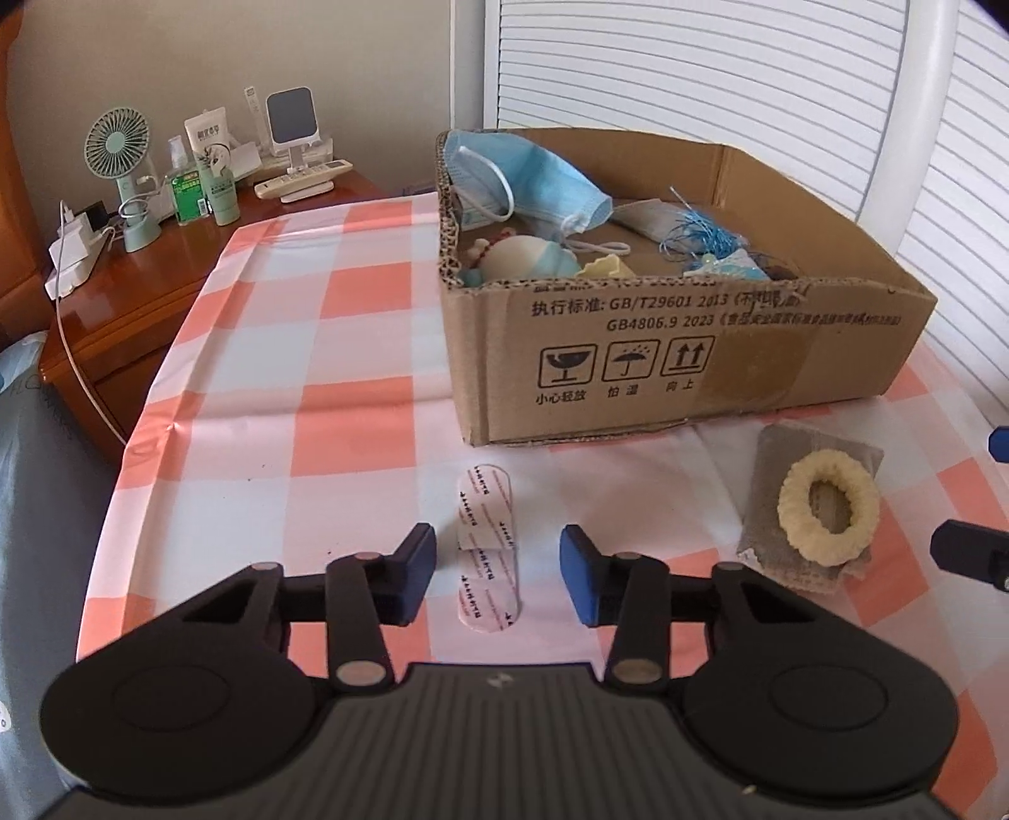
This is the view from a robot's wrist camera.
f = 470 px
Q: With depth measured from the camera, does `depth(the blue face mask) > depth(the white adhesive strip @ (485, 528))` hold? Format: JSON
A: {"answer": "yes"}
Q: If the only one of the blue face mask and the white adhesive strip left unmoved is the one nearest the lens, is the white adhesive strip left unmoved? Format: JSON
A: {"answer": "yes"}
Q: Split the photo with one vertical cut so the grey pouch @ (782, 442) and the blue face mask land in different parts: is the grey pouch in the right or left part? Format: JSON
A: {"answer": "right"}
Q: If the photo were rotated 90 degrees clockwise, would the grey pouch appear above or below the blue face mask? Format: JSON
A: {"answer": "below"}
